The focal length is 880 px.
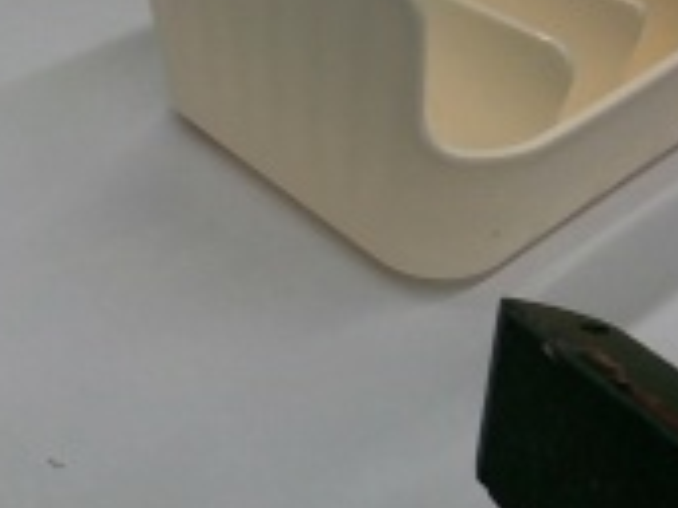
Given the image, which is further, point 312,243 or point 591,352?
point 312,243

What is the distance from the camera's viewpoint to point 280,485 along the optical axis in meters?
0.19

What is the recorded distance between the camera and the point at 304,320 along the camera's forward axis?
0.752 ft

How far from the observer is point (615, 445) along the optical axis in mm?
87

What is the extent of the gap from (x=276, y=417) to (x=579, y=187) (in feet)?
0.32

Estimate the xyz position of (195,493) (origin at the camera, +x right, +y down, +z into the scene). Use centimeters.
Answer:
(-3.1, 5.3, 18.9)

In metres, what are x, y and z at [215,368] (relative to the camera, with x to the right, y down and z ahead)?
(-0.031, 0.029, 0.216)

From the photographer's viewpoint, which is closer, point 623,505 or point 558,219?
point 623,505

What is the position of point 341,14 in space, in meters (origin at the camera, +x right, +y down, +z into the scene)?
(-0.001, -0.051, 0.194)

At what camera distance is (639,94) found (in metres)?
0.23

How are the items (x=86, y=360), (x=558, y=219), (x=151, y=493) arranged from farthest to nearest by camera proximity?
1. (x=558, y=219)
2. (x=86, y=360)
3. (x=151, y=493)

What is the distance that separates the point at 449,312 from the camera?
0.23 metres

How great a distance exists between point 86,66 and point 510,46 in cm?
16.1

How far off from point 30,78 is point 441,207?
17.0 centimetres

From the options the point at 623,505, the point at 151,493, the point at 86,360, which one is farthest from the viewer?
the point at 86,360

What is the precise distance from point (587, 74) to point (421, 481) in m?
0.11

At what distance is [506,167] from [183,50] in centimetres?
10.1

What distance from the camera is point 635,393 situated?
8.7 centimetres

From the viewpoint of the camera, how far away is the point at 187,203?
26.0 centimetres

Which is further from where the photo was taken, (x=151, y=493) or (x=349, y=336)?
(x=349, y=336)

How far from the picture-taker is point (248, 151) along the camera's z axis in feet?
0.85

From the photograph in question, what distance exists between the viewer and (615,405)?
0.09 metres

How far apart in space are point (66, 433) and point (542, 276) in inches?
5.12
